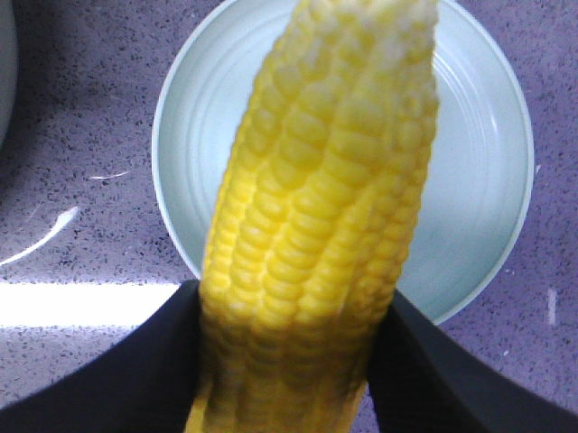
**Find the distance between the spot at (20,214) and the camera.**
24.0 cm

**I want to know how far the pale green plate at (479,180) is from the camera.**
24.9 cm

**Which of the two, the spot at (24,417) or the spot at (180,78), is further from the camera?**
the spot at (180,78)

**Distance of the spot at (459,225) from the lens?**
25.1 cm

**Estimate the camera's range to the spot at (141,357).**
7.9 cm

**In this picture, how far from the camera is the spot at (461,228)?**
25.0 cm

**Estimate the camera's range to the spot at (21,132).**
24.2 cm

